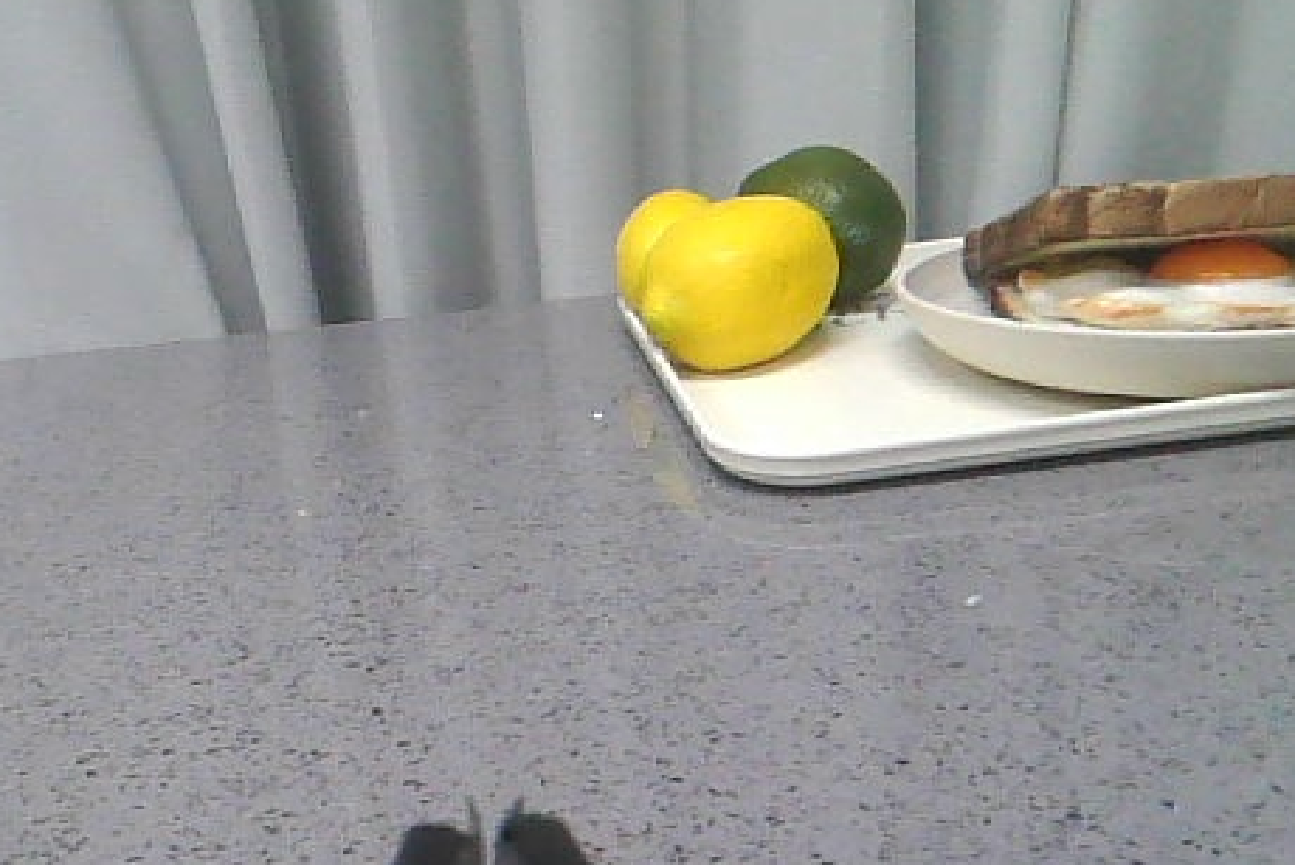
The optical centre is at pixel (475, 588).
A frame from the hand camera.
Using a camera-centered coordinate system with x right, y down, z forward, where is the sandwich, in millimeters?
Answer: (255, -115, 481)
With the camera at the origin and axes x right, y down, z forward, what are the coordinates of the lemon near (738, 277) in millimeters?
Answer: (97, -114, 508)
